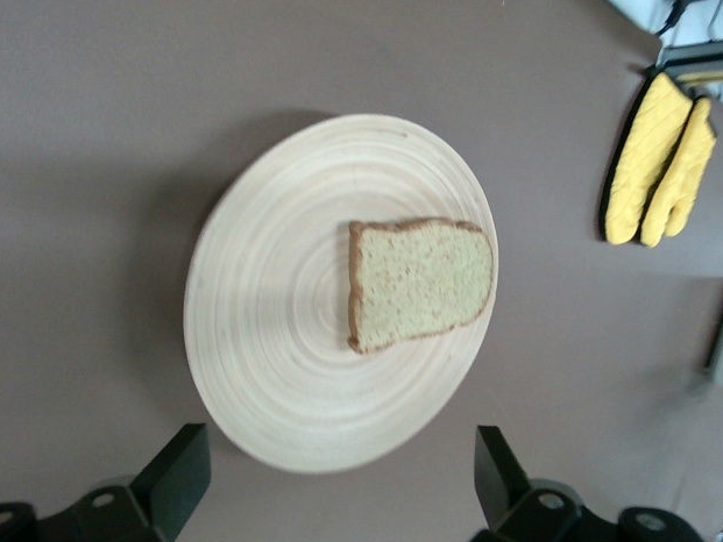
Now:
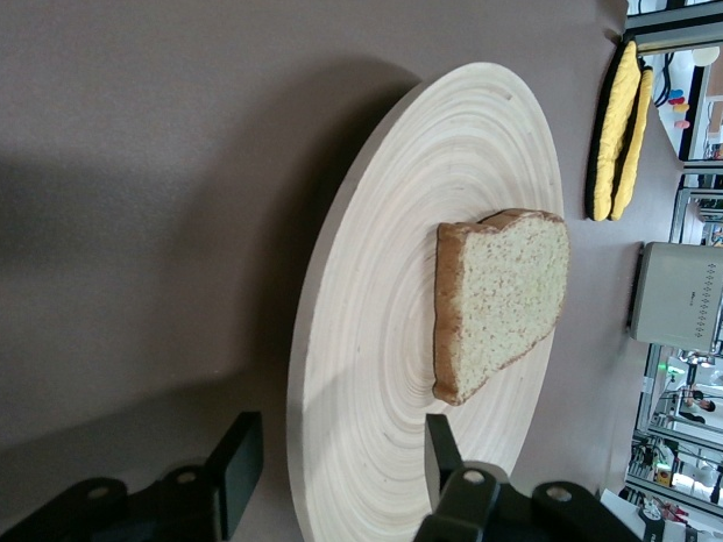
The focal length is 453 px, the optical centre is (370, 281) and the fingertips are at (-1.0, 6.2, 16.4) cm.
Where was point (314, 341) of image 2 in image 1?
[201, 270]
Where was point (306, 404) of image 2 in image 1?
[192, 303]
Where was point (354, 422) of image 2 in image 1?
[257, 338]
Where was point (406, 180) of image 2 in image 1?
[303, 188]
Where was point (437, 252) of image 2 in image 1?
[349, 240]
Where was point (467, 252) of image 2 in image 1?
[364, 242]
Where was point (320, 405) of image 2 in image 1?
[215, 312]
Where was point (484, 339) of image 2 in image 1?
[390, 310]
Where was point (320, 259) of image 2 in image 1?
[207, 227]
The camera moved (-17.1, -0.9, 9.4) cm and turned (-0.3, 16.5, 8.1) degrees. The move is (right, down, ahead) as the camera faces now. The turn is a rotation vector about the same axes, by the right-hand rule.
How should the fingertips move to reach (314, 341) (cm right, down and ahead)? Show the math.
In image 1: (201, 270)
Lens distortion: small
Without the rotation = (201, 270) rotated by (0.3, -16.5, -8.1) degrees = (30, 304)
Disparity in x = 30 - 314 = -284 px
Pixels from centre = 30 - 370 = -340 px
Depth = (focal length * move right - pixels from centre * move ahead) / disparity = (453 * (-17.1) - (-340) * 9.4) / (-284) = (-7746.3 - (-3196)) / (-284) = -4550.3 / (-284) = 16.0 cm
Right of the camera = (x - centre x) * depth / focal length = (314 - 370) * 16.0 / 453 = -2.0 cm
Down from the camera = (y - centre y) * depth / focal length = (341 - 281) * 16.0 / 453 = 2.1 cm
From the fingertips = (right, down, depth) - fingertips = (-2.0, 2.1, 16.0) - (-1.0, 6.2, 16.4) = (-1.0, -4.1, -0.4) cm
Between the fingers? no
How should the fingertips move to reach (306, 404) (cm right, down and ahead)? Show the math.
In image 1: (192, 303)
Lens distortion: small
Without the rotation = (192, 303) rotated by (0.3, -16.5, -8.1) degrees = (23, 344)
Disparity in x = 23 - 306 = -283 px
Pixels from centre = 23 - 370 = -347 px
Depth = (focal length * move right - pixels from centre * move ahead) / disparity = (453 * (-17.1) - (-347) * 9.4) / (-283) = (-7746.3 - (-3261.8)) / (-283) = -4484.5 / (-283) = 15.8 cm
Right of the camera = (x - centre x) * depth / focal length = (306 - 370) * 15.8 / 453 = -2.2 cm
Down from the camera = (y - centre y) * depth / focal length = (404 - 281) * 15.8 / 453 = 4.3 cm
From the fingertips = (right, down, depth) - fingertips = (-2.2, 4.3, 15.8) - (-1.0, 6.2, 16.4) = (-1.2, -1.9, -0.6) cm
Between the fingers? no
